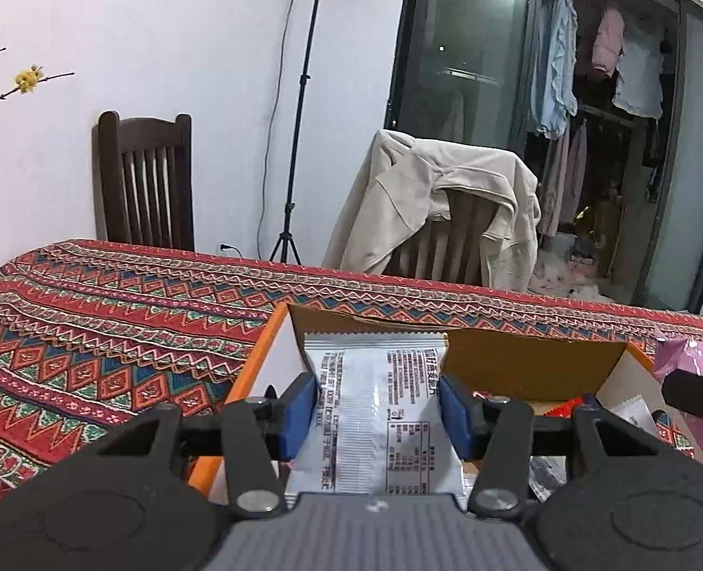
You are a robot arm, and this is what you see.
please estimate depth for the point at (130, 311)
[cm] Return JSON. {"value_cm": 41.6}
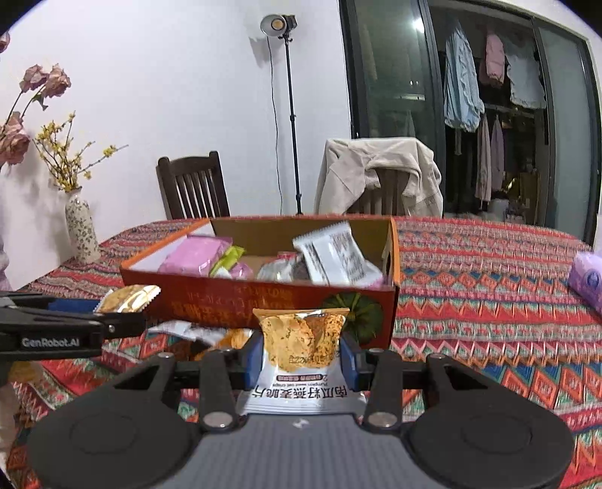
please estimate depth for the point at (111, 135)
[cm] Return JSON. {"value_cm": 68.0}
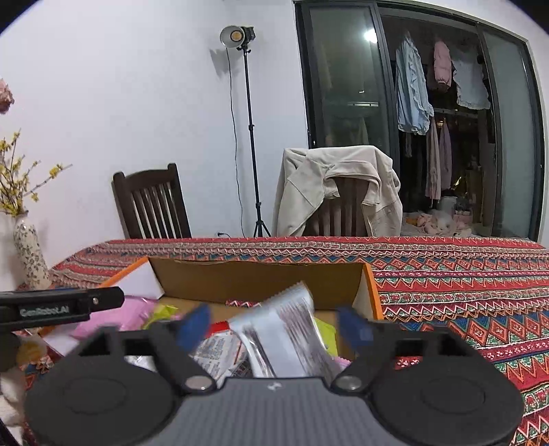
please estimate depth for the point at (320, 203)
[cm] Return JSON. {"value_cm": 108.0}
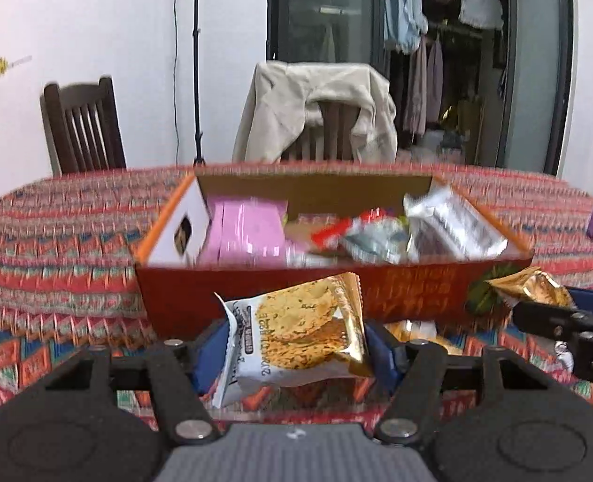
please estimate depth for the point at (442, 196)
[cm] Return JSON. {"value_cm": 31.0}
